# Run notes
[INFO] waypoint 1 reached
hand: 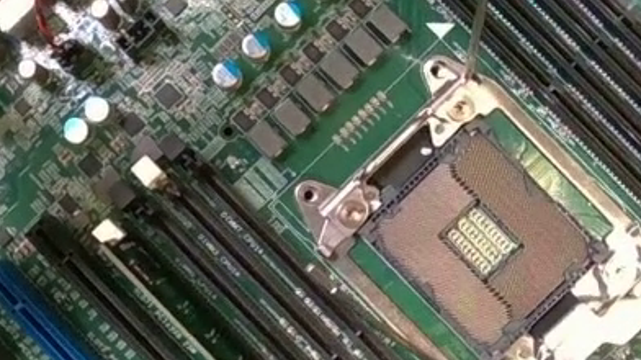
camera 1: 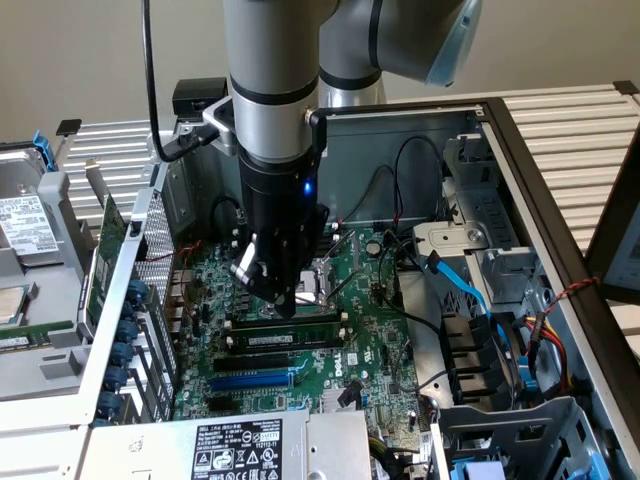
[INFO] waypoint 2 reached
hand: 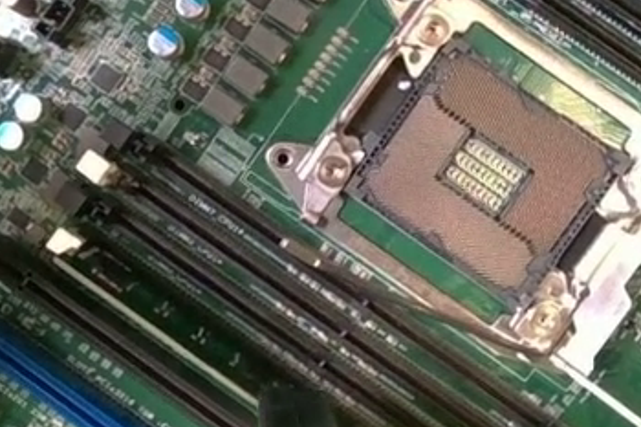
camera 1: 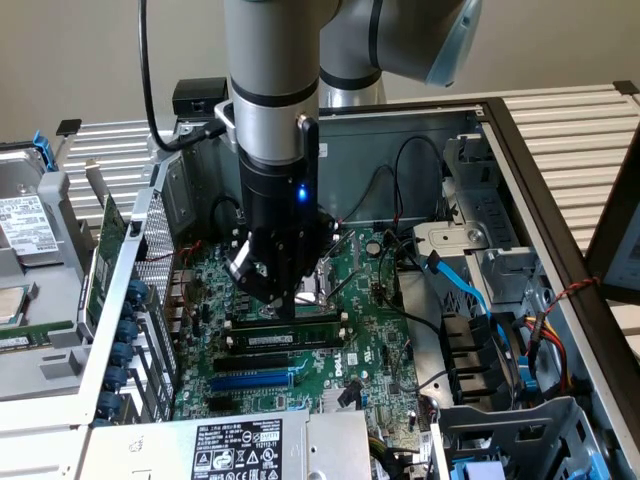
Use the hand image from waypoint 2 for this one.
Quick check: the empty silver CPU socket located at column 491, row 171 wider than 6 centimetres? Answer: yes
